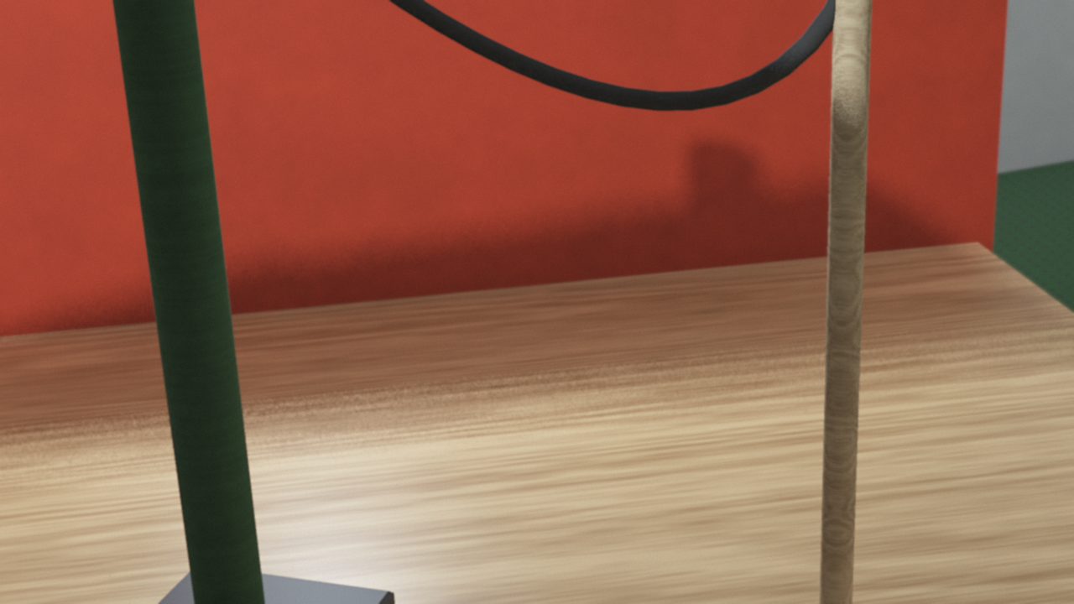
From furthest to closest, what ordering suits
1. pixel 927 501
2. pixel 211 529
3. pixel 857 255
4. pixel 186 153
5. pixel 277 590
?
pixel 927 501
pixel 277 590
pixel 211 529
pixel 186 153
pixel 857 255

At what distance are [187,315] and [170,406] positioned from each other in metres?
0.043

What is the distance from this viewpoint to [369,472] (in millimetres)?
880

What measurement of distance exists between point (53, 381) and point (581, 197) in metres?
0.378

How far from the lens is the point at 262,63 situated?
3.482 ft

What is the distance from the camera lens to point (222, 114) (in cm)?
106.9

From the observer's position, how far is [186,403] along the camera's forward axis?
0.643 m

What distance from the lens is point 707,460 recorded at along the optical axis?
0.876 metres

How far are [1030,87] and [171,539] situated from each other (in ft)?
11.687

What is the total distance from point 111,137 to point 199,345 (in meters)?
0.470

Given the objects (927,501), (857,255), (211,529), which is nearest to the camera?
(857,255)

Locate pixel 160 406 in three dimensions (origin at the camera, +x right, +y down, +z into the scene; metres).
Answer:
(-0.229, 0.064, 0.975)

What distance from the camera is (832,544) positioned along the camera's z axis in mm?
585

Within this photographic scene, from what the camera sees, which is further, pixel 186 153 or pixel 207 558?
pixel 207 558

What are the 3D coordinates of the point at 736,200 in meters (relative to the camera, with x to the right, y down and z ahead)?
(0.143, -0.073, 1.151)

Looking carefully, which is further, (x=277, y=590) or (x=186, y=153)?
(x=277, y=590)

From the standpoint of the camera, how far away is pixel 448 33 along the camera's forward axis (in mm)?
565

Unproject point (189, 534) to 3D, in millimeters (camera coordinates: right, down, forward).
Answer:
(-146, 97, 669)

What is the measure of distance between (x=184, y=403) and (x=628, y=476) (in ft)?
0.969

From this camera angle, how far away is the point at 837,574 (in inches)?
23.19

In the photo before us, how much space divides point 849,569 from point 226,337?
260 mm

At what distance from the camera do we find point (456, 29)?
56.3cm
